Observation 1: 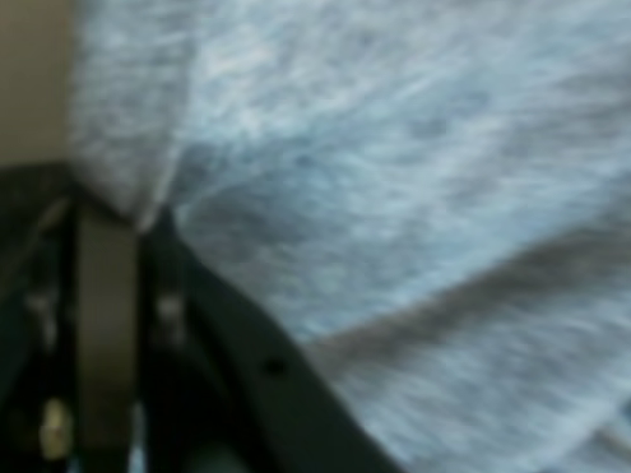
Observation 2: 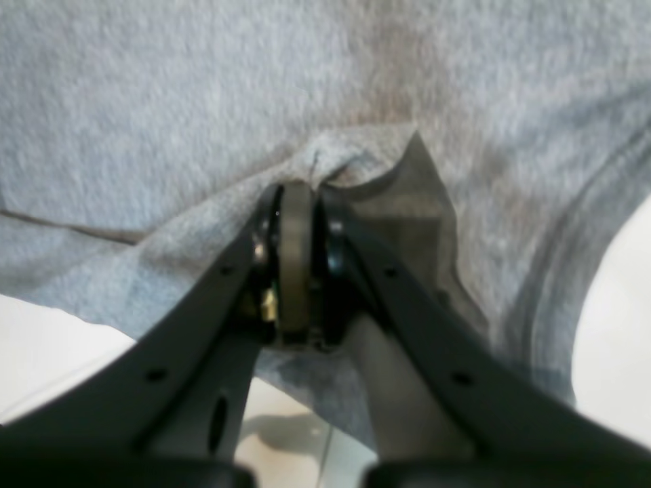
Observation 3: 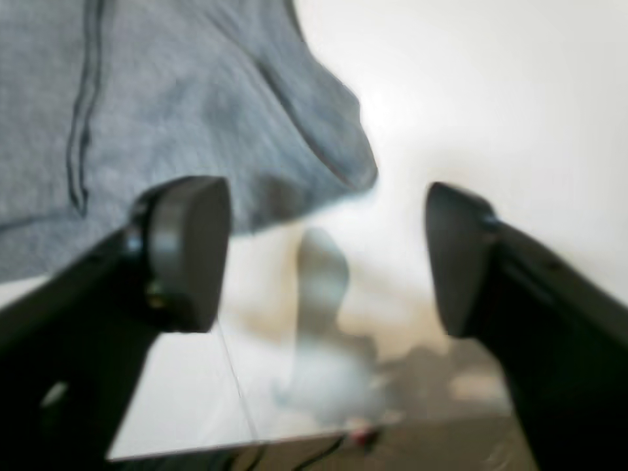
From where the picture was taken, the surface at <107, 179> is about 0.21 meters away.
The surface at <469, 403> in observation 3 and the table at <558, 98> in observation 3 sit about 0.14 meters from each other.
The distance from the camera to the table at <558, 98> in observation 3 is 0.15 meters.
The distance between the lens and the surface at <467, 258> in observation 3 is 0.08 meters.
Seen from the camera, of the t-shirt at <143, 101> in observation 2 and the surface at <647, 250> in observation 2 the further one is the t-shirt at <143, 101> in observation 2.
